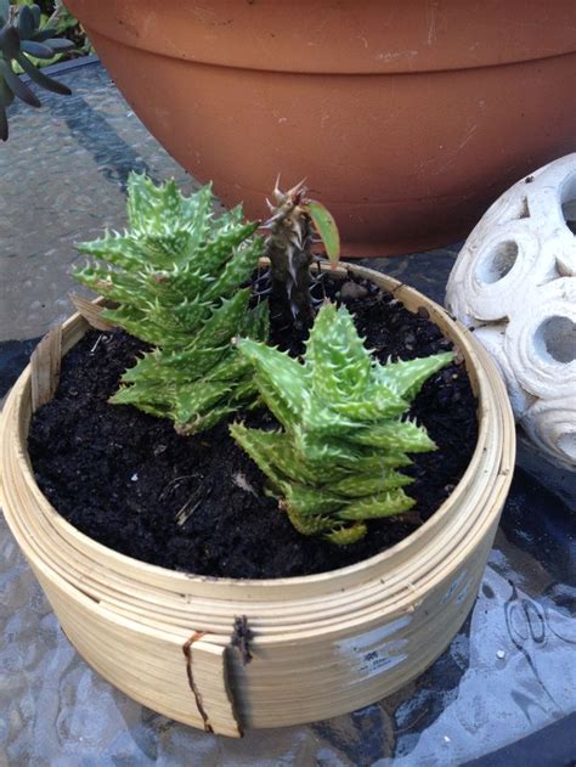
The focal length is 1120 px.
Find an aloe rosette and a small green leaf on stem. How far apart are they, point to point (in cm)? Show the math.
Aloe rosette: at (181, 303), depth ≈ 39.4 cm
Small green leaf on stem: at (326, 230), depth ≈ 38.8 cm
Difference in the image plane ≈ 5.6 cm
Depth difference = 39.4 − 38.8 = 0.6 cm
Total distance = √(difference in the image plane² + depth difference²) = √(5.6² + 0.6²) = 5.6 cm
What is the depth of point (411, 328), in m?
0.474
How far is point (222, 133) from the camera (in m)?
0.528
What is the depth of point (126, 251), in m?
0.388
